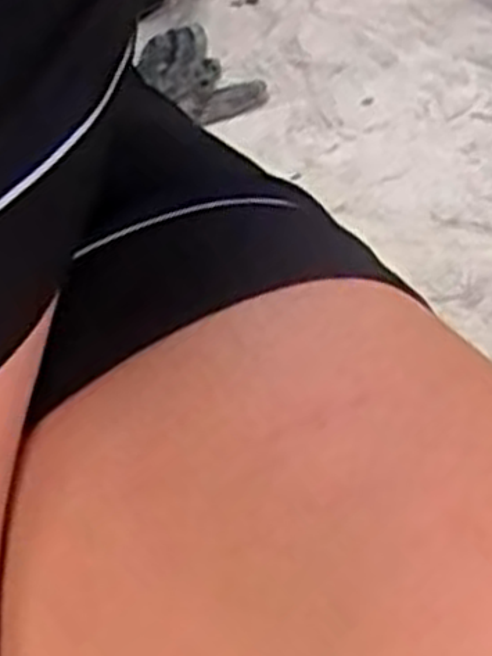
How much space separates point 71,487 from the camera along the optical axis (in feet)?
0.779

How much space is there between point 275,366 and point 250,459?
0.026 meters

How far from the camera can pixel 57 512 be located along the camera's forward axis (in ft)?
0.784

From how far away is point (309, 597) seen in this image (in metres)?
0.198

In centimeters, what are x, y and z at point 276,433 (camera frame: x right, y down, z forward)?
(0.7, 2.2, 21.7)

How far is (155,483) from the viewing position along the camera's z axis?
22.1 cm

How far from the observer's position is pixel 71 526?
0.235 m

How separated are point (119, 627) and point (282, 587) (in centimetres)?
4.2

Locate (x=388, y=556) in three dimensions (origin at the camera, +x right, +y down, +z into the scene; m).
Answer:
(0.027, 0.043, 0.195)

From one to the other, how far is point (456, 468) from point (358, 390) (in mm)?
28

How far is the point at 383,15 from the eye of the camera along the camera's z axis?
1.174m

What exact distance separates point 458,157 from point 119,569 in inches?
34.26

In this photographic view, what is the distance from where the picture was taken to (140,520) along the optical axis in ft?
0.725

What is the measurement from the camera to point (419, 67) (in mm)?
1111

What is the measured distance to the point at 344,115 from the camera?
3.523 feet

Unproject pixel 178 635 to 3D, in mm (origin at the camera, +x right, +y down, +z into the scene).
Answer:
(-13, 63, 214)
